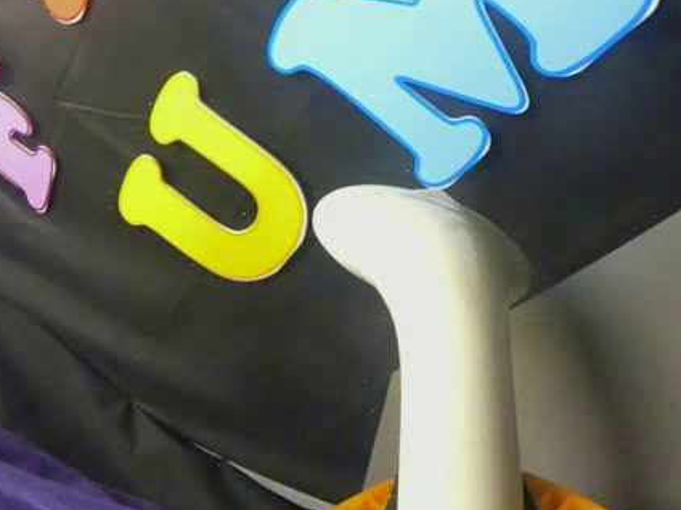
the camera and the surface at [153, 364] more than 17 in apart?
Yes

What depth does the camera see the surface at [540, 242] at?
0.588 m

